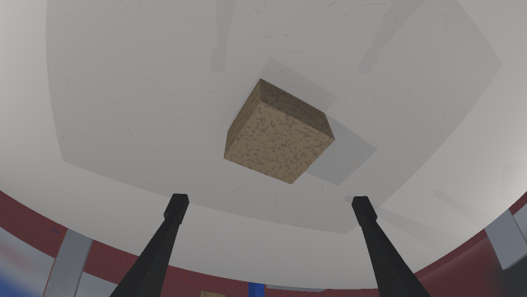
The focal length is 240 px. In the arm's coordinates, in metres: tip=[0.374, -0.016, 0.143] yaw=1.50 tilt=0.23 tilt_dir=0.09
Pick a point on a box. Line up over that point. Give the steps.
Box: pixel (277, 134)
Spot straight below the gripper: (267, 140)
Offset right in the image ≈ 0.007 m
Offset up in the image ≈ 0.005 m
Image right, in the arm's axes = (cos(yaw), sin(yaw)) = (cos(1.50), sin(1.50)) = (0.071, 0.997)
Image up, in the arm's axes = (-sin(yaw), cos(yaw)) = (-0.997, 0.071)
Move = offset right × image right + offset up × image up = 0.007 × (0.071, 0.997) + 0.005 × (-0.997, 0.071) = (-0.004, 0.007) m
Goal = tip + move = (0.374, -0.016) + (-0.004, 0.007) = (0.370, -0.009) m
Distance to move = √((-0.004)² + 0.007²) = 0.008 m
Lined up to begin with (within 0.02 m)? 0.008 < 0.02, so yes
